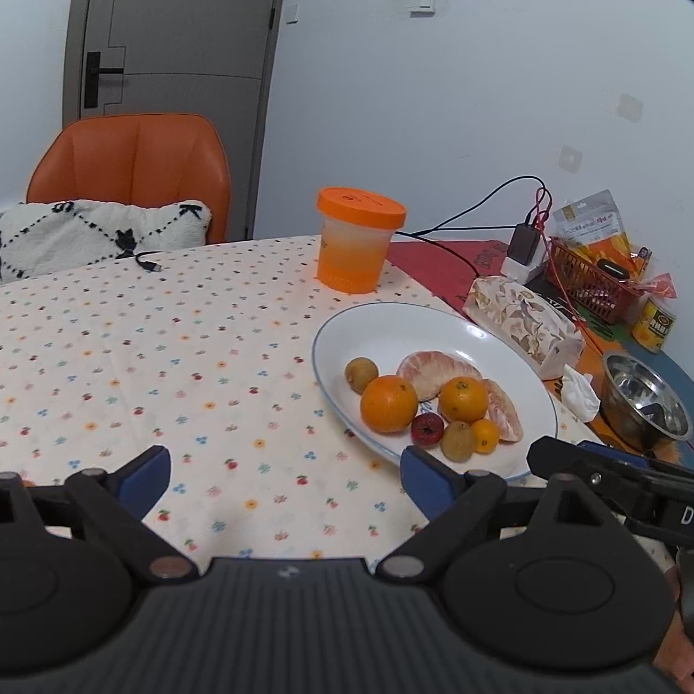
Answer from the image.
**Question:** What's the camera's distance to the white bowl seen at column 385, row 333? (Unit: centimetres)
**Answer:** 35.6 centimetres

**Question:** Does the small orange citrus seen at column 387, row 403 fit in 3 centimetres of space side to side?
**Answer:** no

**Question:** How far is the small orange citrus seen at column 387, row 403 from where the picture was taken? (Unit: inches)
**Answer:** 10.3 inches

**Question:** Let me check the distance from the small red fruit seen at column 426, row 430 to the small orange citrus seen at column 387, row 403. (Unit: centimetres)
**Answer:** 3.5 centimetres

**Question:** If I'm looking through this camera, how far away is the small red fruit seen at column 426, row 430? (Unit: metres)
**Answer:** 0.263 metres

